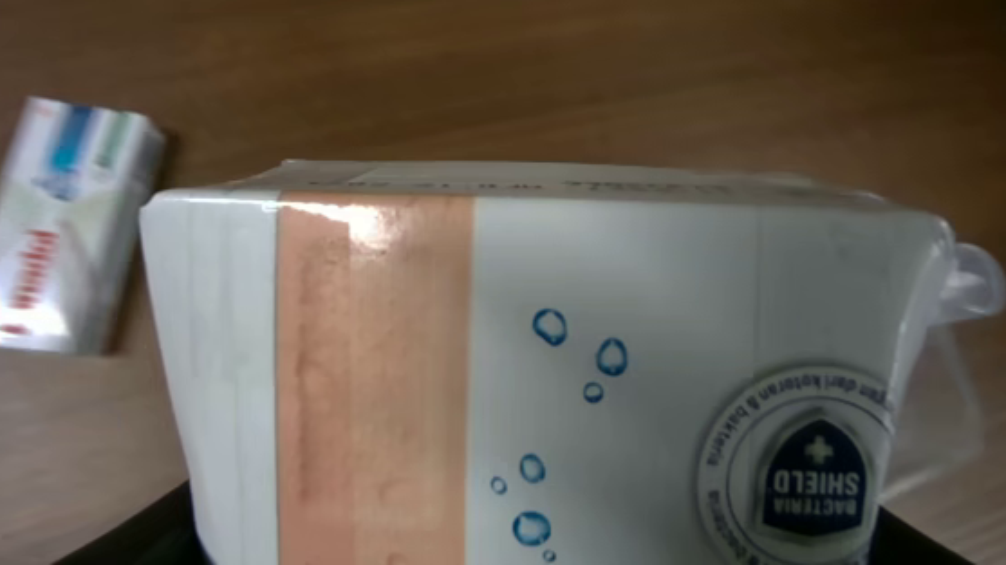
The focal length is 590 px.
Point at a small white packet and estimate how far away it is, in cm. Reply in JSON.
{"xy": [53, 224], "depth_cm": 26.9}
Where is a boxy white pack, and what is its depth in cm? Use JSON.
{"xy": [540, 387], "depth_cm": 6.0}
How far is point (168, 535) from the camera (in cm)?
6.0
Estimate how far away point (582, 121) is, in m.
0.375
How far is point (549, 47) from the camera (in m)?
0.385
